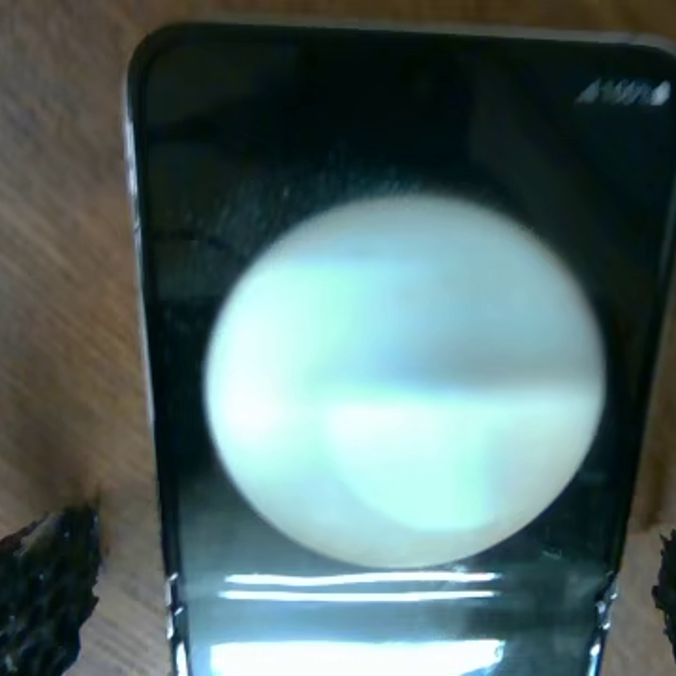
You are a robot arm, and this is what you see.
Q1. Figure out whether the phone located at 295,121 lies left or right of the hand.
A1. Left.

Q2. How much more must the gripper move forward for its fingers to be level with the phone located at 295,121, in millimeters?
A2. 11 mm.

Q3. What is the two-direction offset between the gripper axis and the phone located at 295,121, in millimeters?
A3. 11 mm to the left and 63 mm up.

